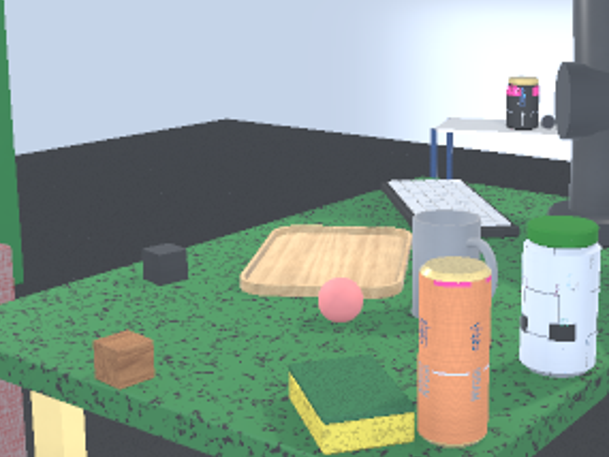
[request] Looking at this photo, is the can located at <454, 351> farther from the camera than the keyboard located at <447, 197>? Reply YES or NO.
[reply] NO
[request] What distance separates the ball located at <340, 300> from the camera?
[reply] 40.5 inches
[request] closer one? the cube located at <165, 263> / the point at <513, 451>
[reply] the point at <513, 451>
[request] What's the distance to the point at <558, 338> from the camera position?
[reply] 35.0 inches
[request] Let me know the depth of the point at <315, 389>.
[reply] 32.2 inches
[request] Who is nearer to the camera, the point at <385, 419> or the point at <276, 278>?
[reply] the point at <385, 419>
[request] What's the depth of the point at <586, 165> in this frame?
[reply] 51.5 inches
[request] How far off is the point at <398, 253> from whoever took this picture?
[reply] 50.4 inches
